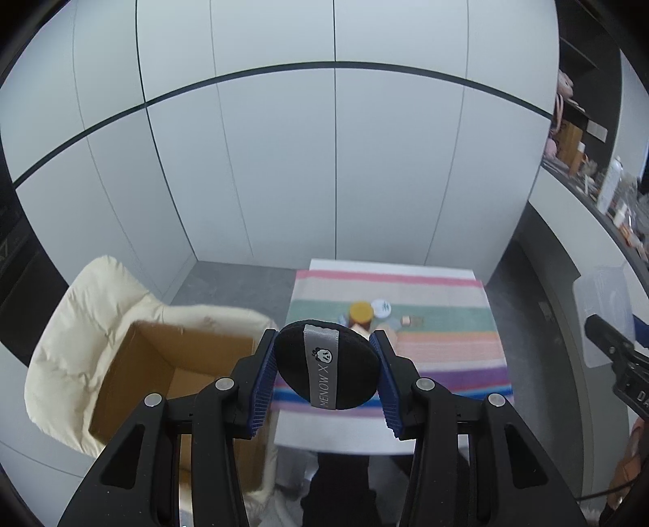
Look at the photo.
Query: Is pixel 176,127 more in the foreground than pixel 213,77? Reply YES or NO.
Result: NO.
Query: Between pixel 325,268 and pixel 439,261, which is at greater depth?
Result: Of pixel 325,268 and pixel 439,261, the camera is farther from pixel 439,261.
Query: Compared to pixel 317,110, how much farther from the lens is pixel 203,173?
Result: From the viewpoint, pixel 203,173 is farther than pixel 317,110 by approximately 24.5 cm.
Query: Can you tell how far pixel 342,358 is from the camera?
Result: Pixel 342,358 lies at roughly 9.6 cm from the camera.
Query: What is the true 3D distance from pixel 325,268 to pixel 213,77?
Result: In the real scene, pixel 325,268 and pixel 213,77 are separated by 86.8 cm, point to point.
